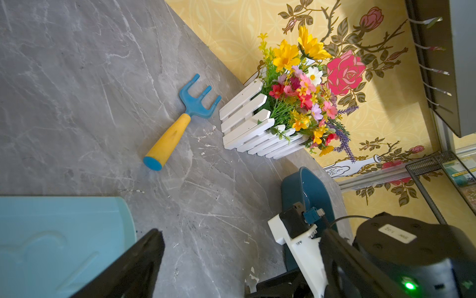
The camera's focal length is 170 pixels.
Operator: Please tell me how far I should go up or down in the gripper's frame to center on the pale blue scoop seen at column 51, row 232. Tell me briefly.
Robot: It's 4.0 cm down.
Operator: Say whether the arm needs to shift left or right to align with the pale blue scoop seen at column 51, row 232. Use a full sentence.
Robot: For alignment with the pale blue scoop seen at column 51, row 232, the direction of travel is left.
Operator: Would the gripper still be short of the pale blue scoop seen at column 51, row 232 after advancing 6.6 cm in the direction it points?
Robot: No
